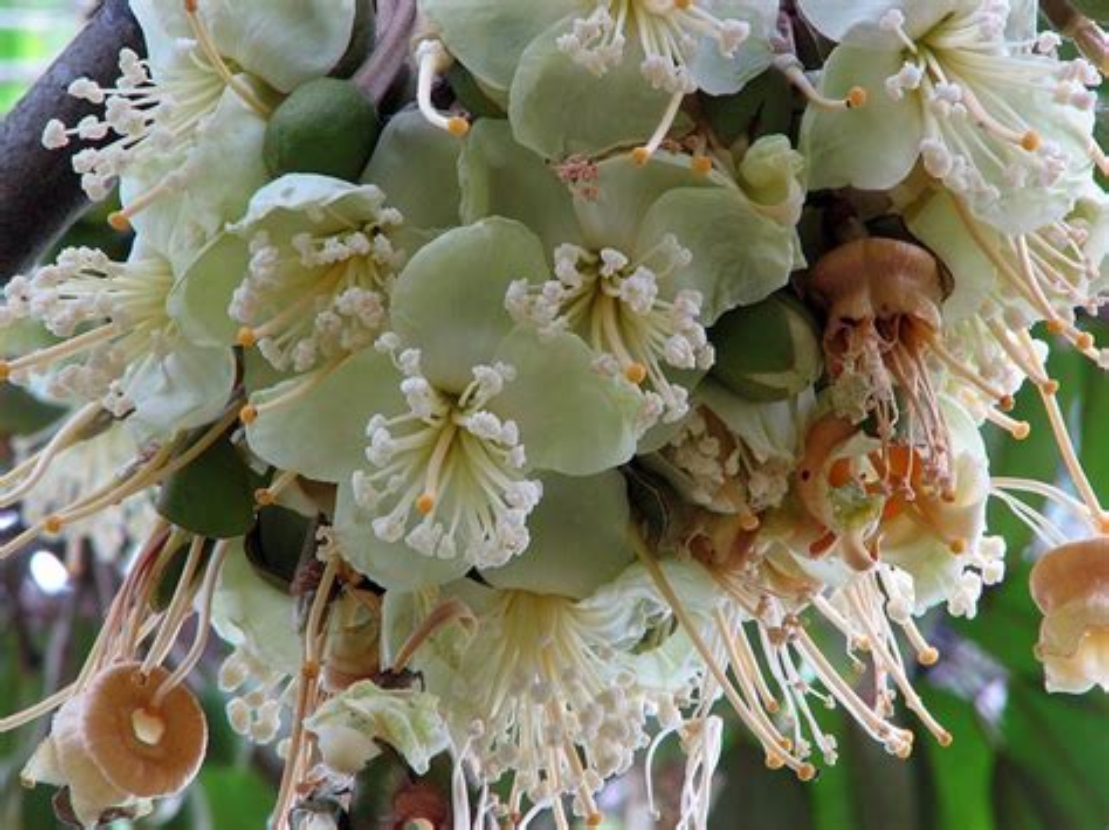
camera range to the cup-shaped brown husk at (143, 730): 49.3cm
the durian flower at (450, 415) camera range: 45.4cm
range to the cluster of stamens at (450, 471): 45.8cm
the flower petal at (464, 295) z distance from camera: 44.3cm
